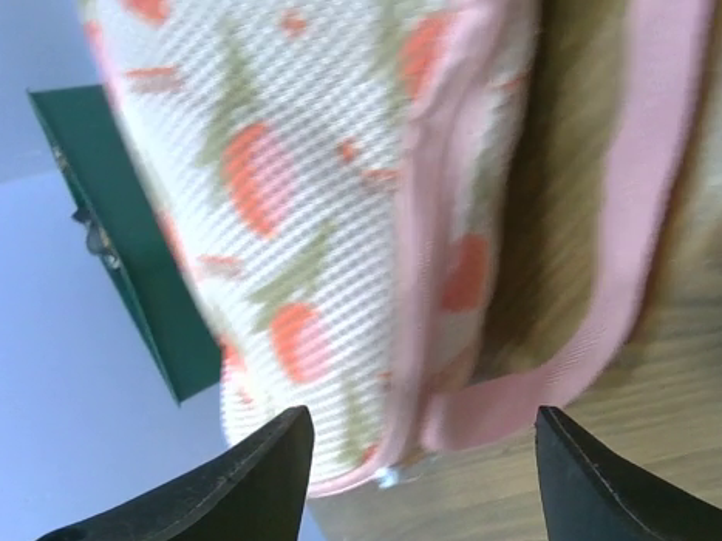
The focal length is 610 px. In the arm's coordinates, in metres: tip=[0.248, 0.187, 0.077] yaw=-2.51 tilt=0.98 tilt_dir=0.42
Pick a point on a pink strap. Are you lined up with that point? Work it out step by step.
Pink strap: pixel (670, 11)
Spot straight below the gripper: (585, 340)
Error right in the image ≈ 0.003 m
Error up in the image ≈ 0.085 m
Image right, in the arm's axes = (cos(yaw), sin(yaw)) = (cos(-2.51), sin(-2.51)) = (-0.807, -0.590)
Image up, in the arm's axes = (-sin(yaw), cos(yaw)) = (0.590, -0.807)
Move = error right * image right + error up * image up = 0.003 * (-0.807, -0.590) + 0.085 * (0.590, -0.807) = (0.048, -0.070) m
Goal = tip + move = (0.248, 0.187) + (0.048, -0.070) = (0.296, 0.117) m
Distance to move = sqrt(0.048^2 + (-0.070)^2) = 0.085 m
Lined up (within 0.02 m)? 0.085 >= 0.02, so no
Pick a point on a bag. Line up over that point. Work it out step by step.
Bag: pixel (320, 122)
Spot straight below the gripper: (585, 340)
Error right in the image ≈ -0.052 m
Error up in the image ≈ 0.058 m
Image right, in the arm's axes = (cos(yaw), sin(yaw)) = (cos(-2.51), sin(-2.51)) = (-0.807, -0.590)
Image up, in the arm's axes = (-sin(yaw), cos(yaw)) = (0.590, -0.807)
Move = error right * image right + error up * image up = -0.052 * (-0.807, -0.590) + 0.058 * (0.590, -0.807) = (0.076, -0.016) m
Goal = tip + move = (0.248, 0.187) + (0.076, -0.016) = (0.324, 0.171) m
Distance to move = sqrt(0.076^2 + (-0.016)^2) = 0.078 m
Lined up to begin with (within 0.02 m)? 0.078 >= 0.02, so no
